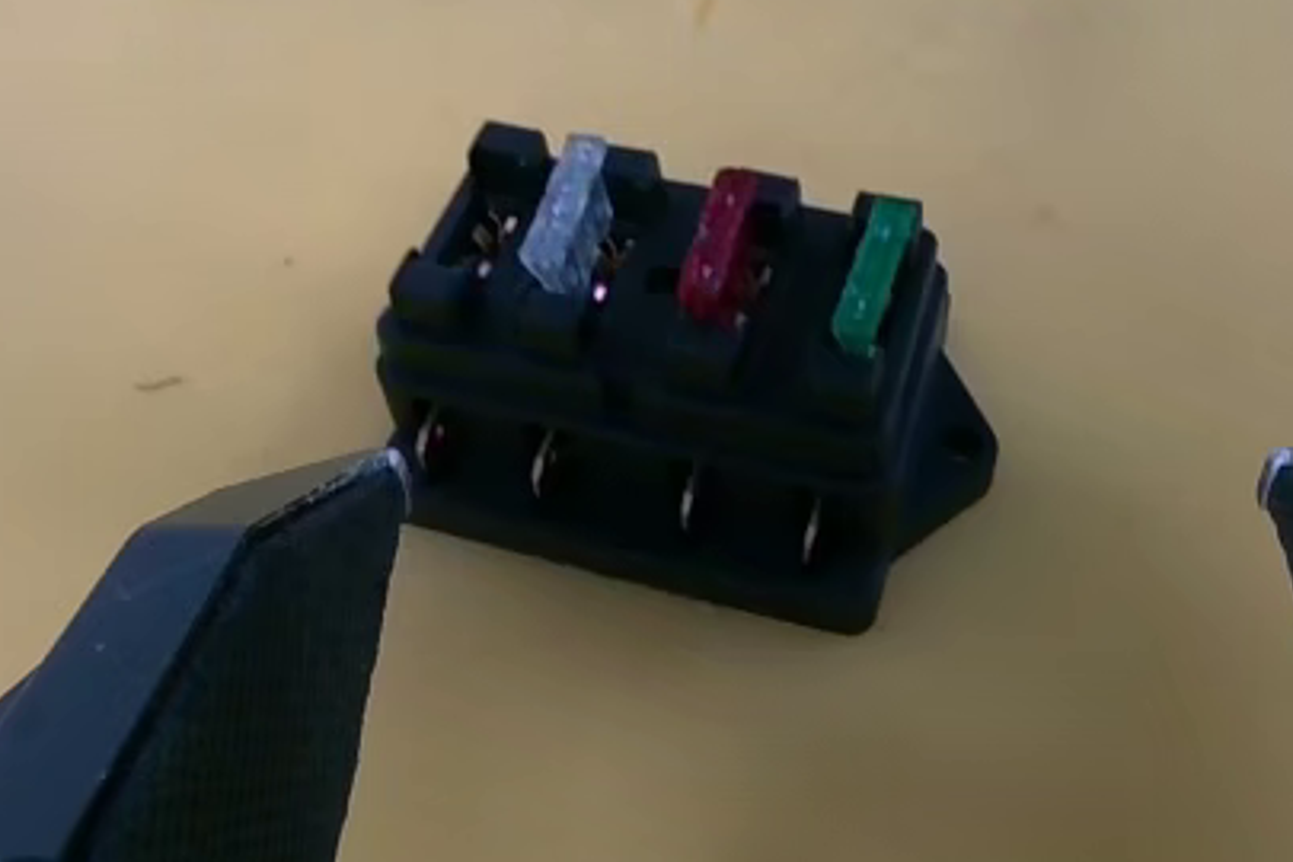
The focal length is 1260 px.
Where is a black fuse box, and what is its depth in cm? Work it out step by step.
Pixel: (636, 426)
Edges: (378, 321), (995, 440)
Size in pixels = sqrt((995 - 378)**2 + (440 - 321)**2) = 628 px
True size ~ 7.4 cm
Depth = focal length * true size / size in pixels = 1260 * 7.4 / 628 = 14.8 cm
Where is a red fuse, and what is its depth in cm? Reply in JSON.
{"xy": [713, 285], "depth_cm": 13.1}
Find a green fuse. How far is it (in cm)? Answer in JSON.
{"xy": [892, 221], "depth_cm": 13.5}
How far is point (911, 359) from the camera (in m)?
0.141
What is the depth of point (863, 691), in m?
0.148
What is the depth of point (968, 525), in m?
0.160
